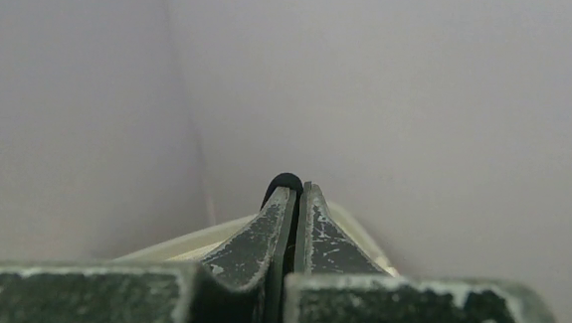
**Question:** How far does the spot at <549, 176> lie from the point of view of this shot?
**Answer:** 48.7 cm

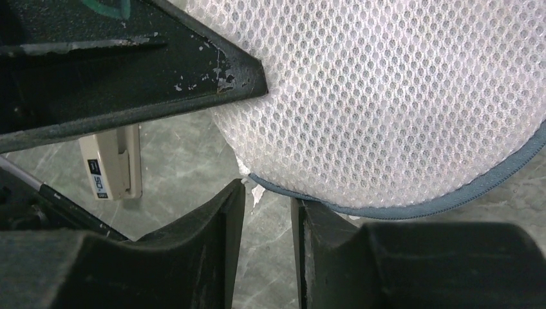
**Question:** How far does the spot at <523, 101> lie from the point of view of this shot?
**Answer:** 9.6 cm

